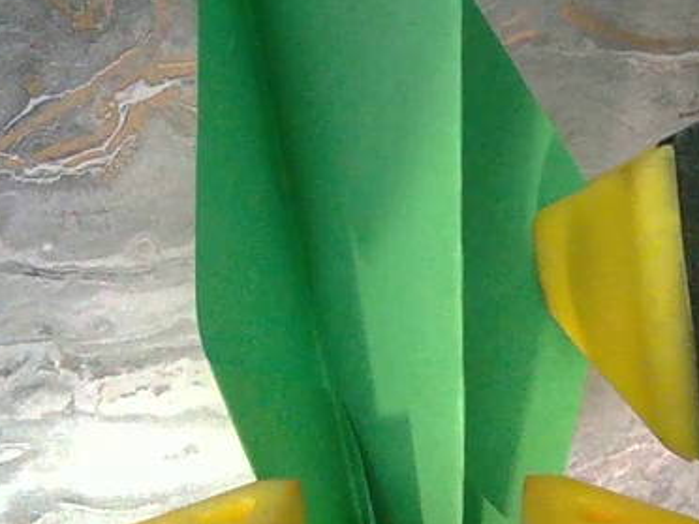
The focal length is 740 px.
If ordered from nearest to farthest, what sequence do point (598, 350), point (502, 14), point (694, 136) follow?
point (694, 136) < point (598, 350) < point (502, 14)

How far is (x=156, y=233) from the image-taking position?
0.135 m

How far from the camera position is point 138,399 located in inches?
5.41

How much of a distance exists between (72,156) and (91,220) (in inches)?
0.46

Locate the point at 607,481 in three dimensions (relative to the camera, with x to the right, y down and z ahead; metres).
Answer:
(0.049, 0.042, 0.138)

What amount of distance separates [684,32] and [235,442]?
0.112m

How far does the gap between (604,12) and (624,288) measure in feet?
0.235

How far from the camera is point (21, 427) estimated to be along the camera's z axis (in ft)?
0.453

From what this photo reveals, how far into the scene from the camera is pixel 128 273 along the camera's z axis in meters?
0.136

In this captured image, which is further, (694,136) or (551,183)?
(551,183)

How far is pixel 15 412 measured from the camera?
0.453 feet

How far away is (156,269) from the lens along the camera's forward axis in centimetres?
13.5

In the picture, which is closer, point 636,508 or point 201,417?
point 636,508

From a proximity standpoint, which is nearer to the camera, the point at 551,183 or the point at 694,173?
the point at 694,173

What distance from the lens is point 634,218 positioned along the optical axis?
0.076 metres

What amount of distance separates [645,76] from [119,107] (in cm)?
9.6

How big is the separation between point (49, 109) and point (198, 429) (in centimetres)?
6.3

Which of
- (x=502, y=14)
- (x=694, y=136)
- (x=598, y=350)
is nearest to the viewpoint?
(x=694, y=136)

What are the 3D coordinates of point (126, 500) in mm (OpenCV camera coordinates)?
(-41, 44, 139)

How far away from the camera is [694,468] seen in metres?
0.138

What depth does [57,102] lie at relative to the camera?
0.133 metres

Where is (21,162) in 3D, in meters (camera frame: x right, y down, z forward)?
(-0.058, -0.018, 0.134)

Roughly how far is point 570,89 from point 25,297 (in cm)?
10.6
